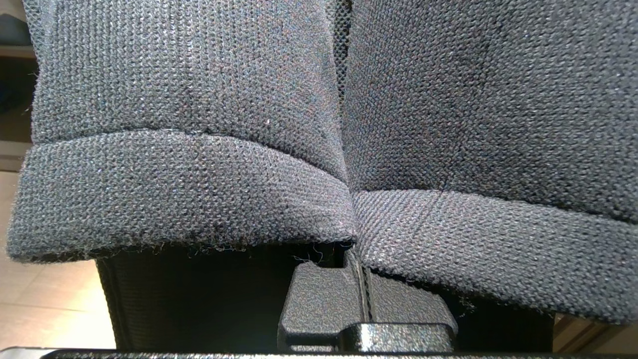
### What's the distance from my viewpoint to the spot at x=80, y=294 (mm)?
776

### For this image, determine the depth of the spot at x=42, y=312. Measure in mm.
741

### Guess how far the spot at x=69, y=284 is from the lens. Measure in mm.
793

